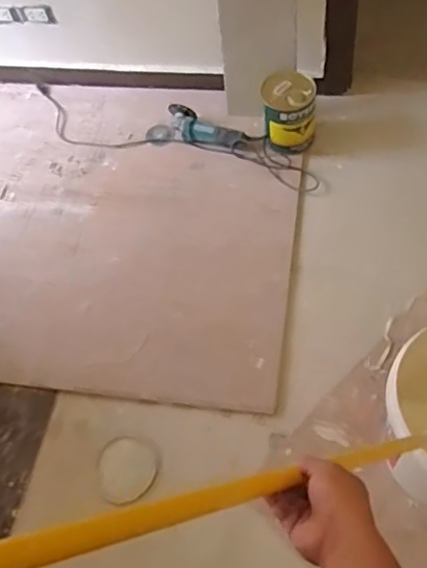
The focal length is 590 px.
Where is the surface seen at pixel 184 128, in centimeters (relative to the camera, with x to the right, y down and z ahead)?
(-9.1, -48.8, 180.9)

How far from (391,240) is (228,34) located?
29.75 inches

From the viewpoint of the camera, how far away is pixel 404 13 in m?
1.979

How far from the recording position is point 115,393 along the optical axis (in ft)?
4.922

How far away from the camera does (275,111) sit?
5.404ft

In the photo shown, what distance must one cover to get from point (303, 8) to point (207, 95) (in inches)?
18.88

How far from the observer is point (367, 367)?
1426mm

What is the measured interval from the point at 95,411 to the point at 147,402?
0.126 m

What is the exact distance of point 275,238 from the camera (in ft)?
5.372

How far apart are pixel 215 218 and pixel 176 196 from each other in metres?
0.144

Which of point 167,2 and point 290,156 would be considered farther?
point 167,2

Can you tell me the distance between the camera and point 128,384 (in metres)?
1.506

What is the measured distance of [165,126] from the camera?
184.8 centimetres

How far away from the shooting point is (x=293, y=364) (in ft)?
4.805

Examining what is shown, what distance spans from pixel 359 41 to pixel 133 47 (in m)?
0.819

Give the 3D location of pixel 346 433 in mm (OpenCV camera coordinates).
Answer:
(300, 334, 1341)

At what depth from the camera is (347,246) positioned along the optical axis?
1589mm

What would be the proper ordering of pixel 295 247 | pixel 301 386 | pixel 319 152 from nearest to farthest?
pixel 301 386
pixel 295 247
pixel 319 152

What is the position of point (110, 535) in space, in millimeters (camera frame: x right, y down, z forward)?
(-71, 174, 432)

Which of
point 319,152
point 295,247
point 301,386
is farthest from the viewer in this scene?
point 319,152

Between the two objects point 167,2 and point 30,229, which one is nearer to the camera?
point 30,229

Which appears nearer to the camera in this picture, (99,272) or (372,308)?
(372,308)

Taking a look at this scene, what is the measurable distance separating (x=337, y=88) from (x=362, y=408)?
1034 millimetres
